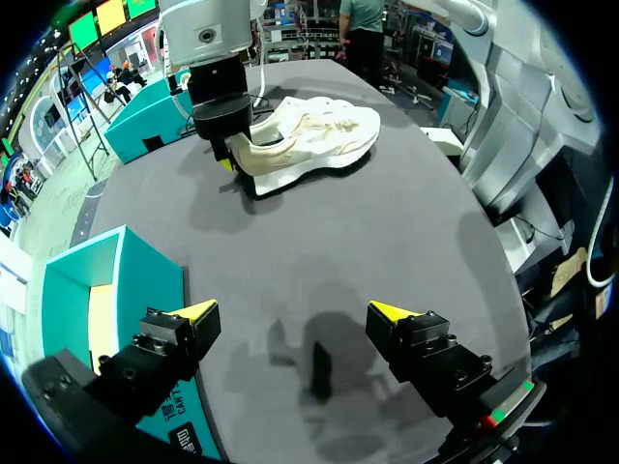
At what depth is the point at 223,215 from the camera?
33.4cm

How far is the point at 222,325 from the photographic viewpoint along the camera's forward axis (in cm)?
24.6

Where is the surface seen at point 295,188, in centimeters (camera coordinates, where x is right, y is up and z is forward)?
(-1.3, 7.5, 35.6)

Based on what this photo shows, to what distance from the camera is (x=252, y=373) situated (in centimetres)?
21.5

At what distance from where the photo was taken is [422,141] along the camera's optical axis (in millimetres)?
432

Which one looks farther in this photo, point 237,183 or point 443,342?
point 237,183

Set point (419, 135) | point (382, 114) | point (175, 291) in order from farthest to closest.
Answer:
point (382, 114) → point (419, 135) → point (175, 291)

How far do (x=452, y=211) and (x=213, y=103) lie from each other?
436 mm

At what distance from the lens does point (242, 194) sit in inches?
13.94

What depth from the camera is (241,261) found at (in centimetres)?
29.4

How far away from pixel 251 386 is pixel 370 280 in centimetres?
22.2

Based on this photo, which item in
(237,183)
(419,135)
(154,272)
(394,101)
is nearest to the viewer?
(154,272)

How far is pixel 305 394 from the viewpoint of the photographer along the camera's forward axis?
201 millimetres

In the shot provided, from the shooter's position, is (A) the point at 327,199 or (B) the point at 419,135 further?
(B) the point at 419,135

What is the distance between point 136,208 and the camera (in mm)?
354

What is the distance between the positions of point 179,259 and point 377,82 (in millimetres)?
3137

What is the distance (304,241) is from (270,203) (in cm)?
9.1

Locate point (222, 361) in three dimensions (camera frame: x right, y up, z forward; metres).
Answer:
(-0.108, -0.176, 0.222)

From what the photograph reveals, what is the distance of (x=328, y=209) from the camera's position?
0.334 metres

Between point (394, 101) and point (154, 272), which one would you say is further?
point (394, 101)

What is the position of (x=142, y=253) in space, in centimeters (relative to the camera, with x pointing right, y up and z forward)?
(-19.4, -2.7, 19.1)

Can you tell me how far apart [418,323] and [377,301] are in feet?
0.687

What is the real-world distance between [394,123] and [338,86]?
281 mm
